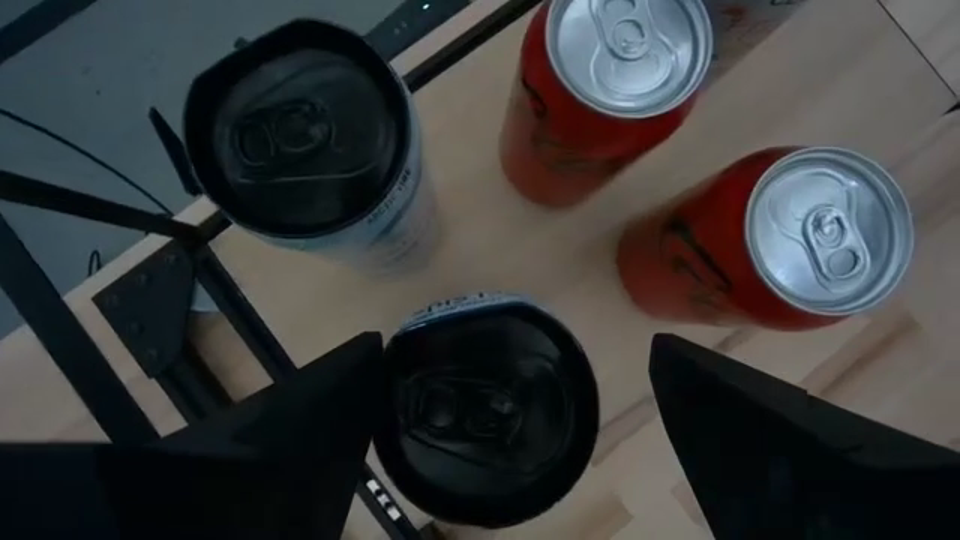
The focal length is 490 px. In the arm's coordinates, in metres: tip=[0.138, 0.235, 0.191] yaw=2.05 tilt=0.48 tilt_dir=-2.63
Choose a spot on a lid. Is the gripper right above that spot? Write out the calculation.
Lid: pixel (828, 212)
Going straight down, the gripper lands at: (508, 346)
Error right in the image ≈ 0.099 m
Error up in the image ≈ 0.043 m
Image right, in the arm's axes = (cos(yaw), sin(yaw)) = (cos(2.05), sin(2.05)) = (-0.461, 0.887)
Image up, in the arm's axes = (-sin(yaw), cos(yaw)) = (-0.887, -0.461)
Move = error right · image right + error up · image up = 0.099 · (-0.461, 0.887) + 0.043 · (-0.887, -0.461) = (-0.084, 0.068) m
Goal = tip + move = (0.138, 0.235) + (-0.084, 0.068) = (0.054, 0.303) m
Distance to move = √((-0.084)² + 0.068²) = 0.108 m
Lined up (within 0.02 m)? 0.108 ≥ 0.02, so no
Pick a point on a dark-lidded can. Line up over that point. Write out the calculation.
Dark-lidded can: pixel (302, 128)
Going straight down, the gripper lands at: (508, 346)
Error right in the image ≈ -0.052 m
Error up in the image ≈ 0.055 m
Image right, in the arm's axes = (cos(yaw), sin(yaw)) = (cos(2.05), sin(2.05)) = (-0.461, 0.887)
Image up, in the arm's axes = (-sin(yaw), cos(yaw)) = (-0.887, -0.461)
Move = error right · image right + error up · image up = -0.052 · (-0.461, 0.887) + 0.055 · (-0.887, -0.461) = (-0.025, -0.071) m
Goal = tip + move = (0.138, 0.235) + (-0.025, -0.071) = (0.113, 0.164) m
Distance to move = √((-0.025)² + (-0.071)²) = 0.075 m
Lined up already (within 0.02 m)? 0.075 ≥ 0.02, so no
